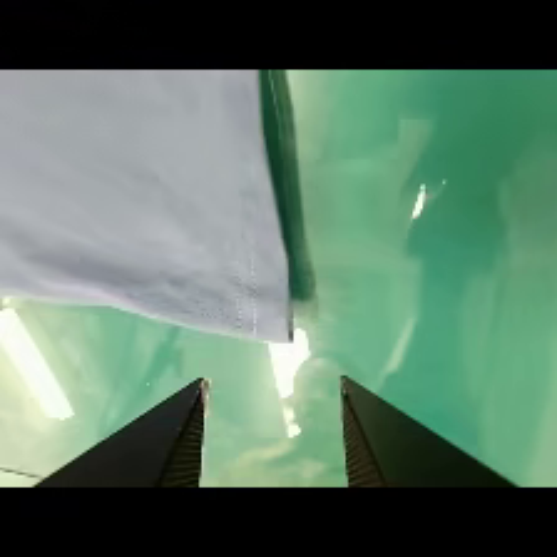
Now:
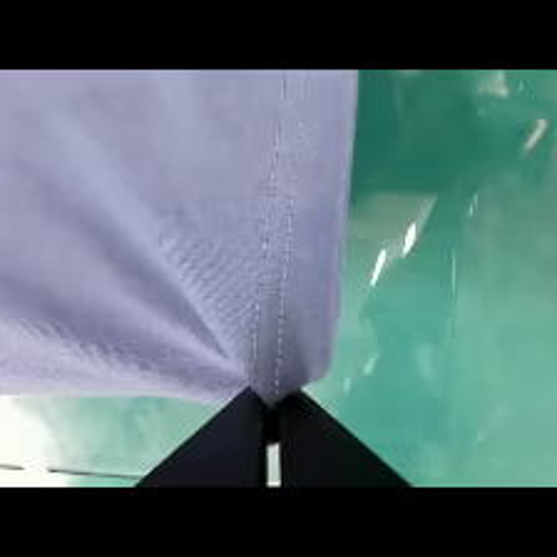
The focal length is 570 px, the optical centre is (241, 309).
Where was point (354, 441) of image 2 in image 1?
on the gripper
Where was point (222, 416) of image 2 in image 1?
on the gripper
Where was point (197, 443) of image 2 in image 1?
on the gripper
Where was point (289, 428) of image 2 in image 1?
on the gripper
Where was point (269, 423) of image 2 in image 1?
on the gripper
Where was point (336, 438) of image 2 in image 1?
on the gripper
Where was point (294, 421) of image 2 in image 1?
on the gripper
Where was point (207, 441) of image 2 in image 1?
on the gripper
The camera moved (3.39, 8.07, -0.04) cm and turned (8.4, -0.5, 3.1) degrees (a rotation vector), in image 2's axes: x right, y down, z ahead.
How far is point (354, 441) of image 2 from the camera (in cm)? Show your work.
In image 1: it moves with the camera, so can't triangulate
Depth by eye ≈ 12.6 cm
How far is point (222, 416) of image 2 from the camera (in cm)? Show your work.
In image 1: it moves with the camera, so can't triangulate
Depth by eye ≈ 13.5 cm
